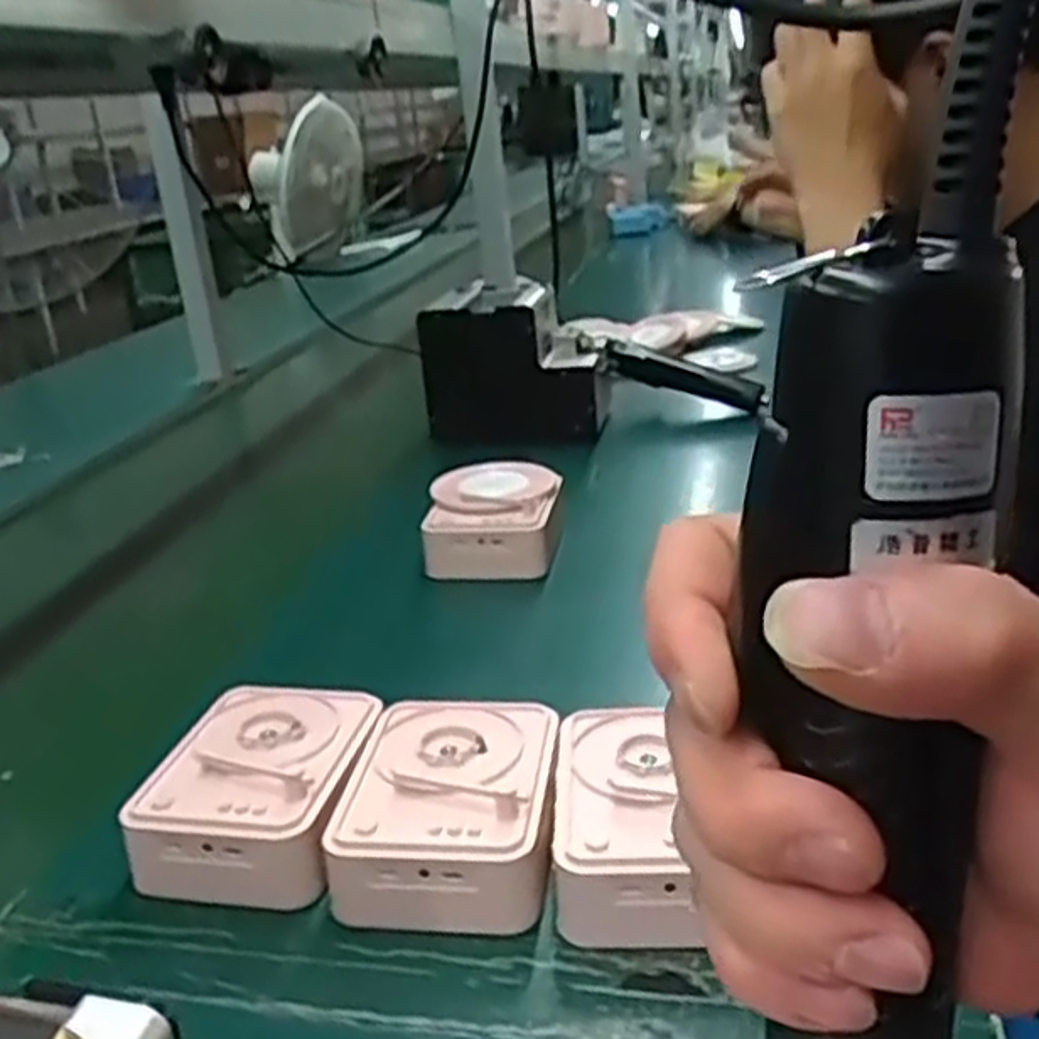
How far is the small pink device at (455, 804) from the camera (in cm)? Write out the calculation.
Edges: (322, 836), (551, 835)
Physical size ≈ 11.3 cm
Size in pixels = sqrt((551 - 322)^2 + (836 - 835)^2) = 229 px
Focal length ≈ 1080 px
Distance from the camera = focal length * physical size / size in pixels = 1080 * 11.3 / 229 = 53.3 cm
